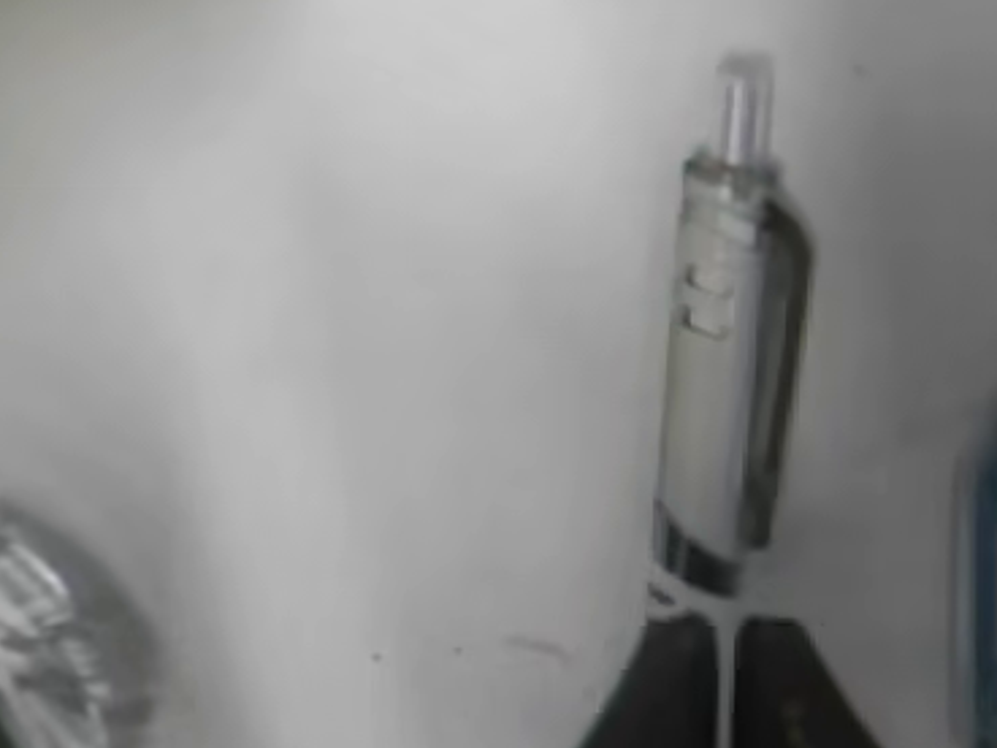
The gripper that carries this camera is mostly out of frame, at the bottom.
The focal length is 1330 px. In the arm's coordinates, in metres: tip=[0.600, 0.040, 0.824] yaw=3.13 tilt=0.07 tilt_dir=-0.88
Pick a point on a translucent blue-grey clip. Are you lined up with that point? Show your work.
Translucent blue-grey clip: pixel (995, 605)
Where the gripper would land: (728, 489)
Offset right in the picture ≈ 0.033 m
Offset up in the picture ≈ -0.014 m
Picture right, in the arm's axes = (cos(yaw), sin(yaw)) = (cos(3.13), sin(3.13)) = (-1.000, 0.012)
Picture up, in the arm's axes = (-sin(yaw), cos(yaw)) = (-0.012, -1.000)
Move = offset right × picture right + offset up × picture up = 0.033 × (-1.000, 0.012) + (-0.014) × (-0.012, -1.000) = (-0.033, 0.014) m
Goal = tip + move = (0.600, 0.040) + (-0.033, 0.014) = (0.567, 0.054) m
Length of the move = √((-0.033)² + 0.014²) = 0.036 m
Lined up (within 0.02 m)? 0.036 ≥ 0.02, so no
